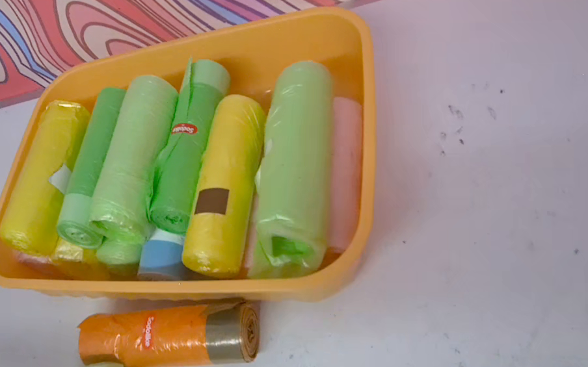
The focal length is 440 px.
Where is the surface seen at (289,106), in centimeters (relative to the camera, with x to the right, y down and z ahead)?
(-0.6, -5.2, 34.2)

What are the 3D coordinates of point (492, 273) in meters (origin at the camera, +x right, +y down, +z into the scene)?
(0.140, 0.063, 0.340)

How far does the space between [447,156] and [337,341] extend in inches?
6.80

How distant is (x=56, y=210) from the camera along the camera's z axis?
1.237 feet

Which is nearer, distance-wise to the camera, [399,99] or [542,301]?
[542,301]

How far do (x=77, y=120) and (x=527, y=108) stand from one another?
40.1 centimetres

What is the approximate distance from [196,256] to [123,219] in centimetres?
7.8

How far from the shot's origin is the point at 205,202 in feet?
1.04

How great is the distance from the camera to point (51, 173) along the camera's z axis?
382mm

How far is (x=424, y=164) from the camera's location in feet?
1.31

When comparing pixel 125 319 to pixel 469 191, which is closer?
pixel 125 319

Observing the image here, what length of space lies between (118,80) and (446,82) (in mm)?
333

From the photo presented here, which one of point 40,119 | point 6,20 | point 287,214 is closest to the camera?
point 287,214

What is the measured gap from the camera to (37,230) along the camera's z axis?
1.181ft

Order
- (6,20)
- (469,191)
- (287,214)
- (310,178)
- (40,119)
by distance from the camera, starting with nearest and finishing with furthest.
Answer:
1. (287,214)
2. (310,178)
3. (469,191)
4. (40,119)
5. (6,20)

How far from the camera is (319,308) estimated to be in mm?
352

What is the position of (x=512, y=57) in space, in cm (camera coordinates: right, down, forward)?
(18.4, -9.8, 43.8)

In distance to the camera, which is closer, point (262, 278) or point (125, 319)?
point (262, 278)

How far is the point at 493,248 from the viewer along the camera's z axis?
0.35 meters

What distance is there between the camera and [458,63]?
1.469 feet

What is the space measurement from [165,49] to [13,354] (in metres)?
0.33

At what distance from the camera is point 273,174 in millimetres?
313

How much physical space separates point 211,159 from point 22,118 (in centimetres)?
40.9
